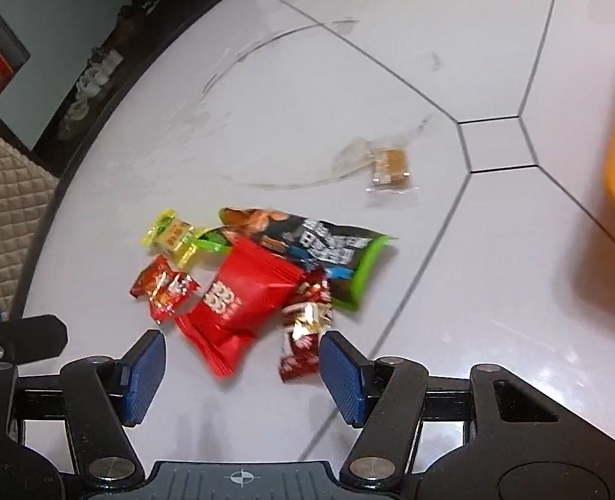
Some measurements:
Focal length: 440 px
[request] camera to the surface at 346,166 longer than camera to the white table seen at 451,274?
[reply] yes
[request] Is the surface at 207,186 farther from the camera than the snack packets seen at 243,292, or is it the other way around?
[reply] surface at 207,186
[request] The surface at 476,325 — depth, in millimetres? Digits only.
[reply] 207
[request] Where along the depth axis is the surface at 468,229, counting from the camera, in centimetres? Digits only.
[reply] 23.6
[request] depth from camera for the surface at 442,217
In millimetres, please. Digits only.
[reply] 246
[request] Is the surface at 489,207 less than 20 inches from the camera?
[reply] yes
